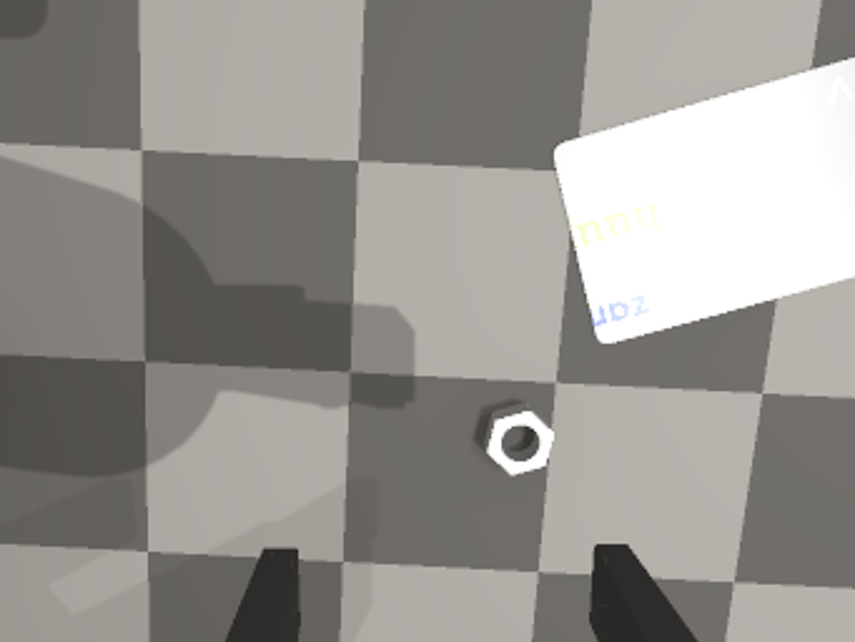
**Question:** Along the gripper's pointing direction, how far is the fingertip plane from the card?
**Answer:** Approx. 9.3 centimetres

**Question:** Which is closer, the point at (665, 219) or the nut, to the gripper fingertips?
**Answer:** The nut

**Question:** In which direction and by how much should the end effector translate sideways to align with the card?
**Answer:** Right: 8.2 centimetres

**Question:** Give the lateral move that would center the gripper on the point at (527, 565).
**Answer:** Right: 3.1 centimetres

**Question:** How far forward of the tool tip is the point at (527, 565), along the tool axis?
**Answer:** Approx. 9.2 centimetres

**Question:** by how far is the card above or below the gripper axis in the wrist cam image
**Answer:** Up: 5.7 centimetres

